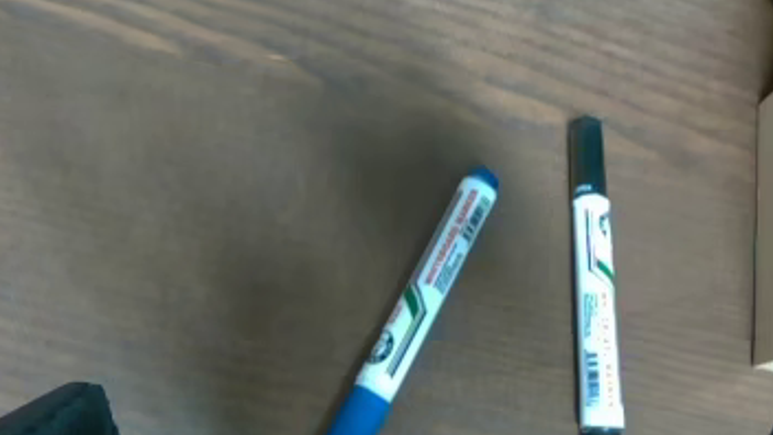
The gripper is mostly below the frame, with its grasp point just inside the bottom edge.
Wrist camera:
How far does the blue marker @ (356, 425) sit to either side of the jaws (cm)? A rough figure will do.
Approximately 3 cm left.
How far does the black cap @ (587, 128) sit to either side of the jaws (cm)? A rough figure will do.
Approximately 7 cm right.
What's the camera depth reading for the blue marker @ (356, 425) (cm)? A rough figure will do.
It's about 25 cm away.
How much does the wrist need to advance for the fingertips to be even with the black cap @ (587, 128) (cm)? A rough figure will do.
The black cap @ (587, 128) is 23 cm ahead.
